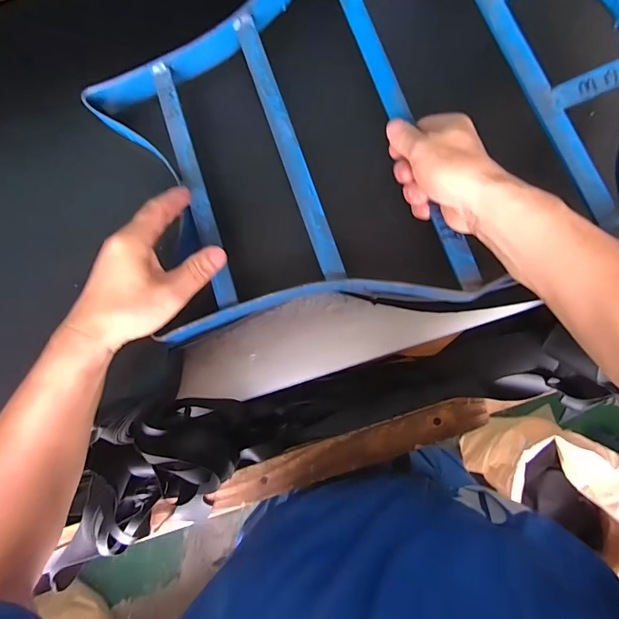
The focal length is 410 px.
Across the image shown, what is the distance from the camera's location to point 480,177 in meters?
0.30

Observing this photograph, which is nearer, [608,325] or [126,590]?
[608,325]

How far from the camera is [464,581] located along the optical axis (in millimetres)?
243

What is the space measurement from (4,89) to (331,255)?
0.64 metres

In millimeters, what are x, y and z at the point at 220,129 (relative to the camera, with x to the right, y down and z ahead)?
(-105, -215, 495)

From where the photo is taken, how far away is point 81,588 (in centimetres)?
132.1

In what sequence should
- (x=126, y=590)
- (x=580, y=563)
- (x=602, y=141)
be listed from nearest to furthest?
(x=580, y=563) → (x=602, y=141) → (x=126, y=590)

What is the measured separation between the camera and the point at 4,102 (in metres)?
0.67

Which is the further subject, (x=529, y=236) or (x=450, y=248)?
(x=450, y=248)

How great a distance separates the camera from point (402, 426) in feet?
1.38

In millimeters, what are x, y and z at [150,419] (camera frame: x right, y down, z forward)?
(-151, 106, 397)

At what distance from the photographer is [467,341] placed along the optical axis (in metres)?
0.45

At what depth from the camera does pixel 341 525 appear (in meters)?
0.32

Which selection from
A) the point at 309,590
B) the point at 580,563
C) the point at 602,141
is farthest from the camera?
the point at 602,141

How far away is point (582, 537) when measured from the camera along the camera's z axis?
99.0 cm

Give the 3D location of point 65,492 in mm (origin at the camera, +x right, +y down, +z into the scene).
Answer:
(-191, 145, 329)

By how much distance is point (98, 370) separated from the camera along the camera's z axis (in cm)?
32.9

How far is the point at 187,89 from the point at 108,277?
0.26 m

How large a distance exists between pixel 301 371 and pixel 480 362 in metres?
0.20

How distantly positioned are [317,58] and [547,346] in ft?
1.45

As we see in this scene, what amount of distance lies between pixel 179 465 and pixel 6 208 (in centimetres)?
66.3

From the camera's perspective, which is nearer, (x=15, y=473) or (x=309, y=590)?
(x=309, y=590)

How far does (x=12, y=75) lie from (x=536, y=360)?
84.7cm
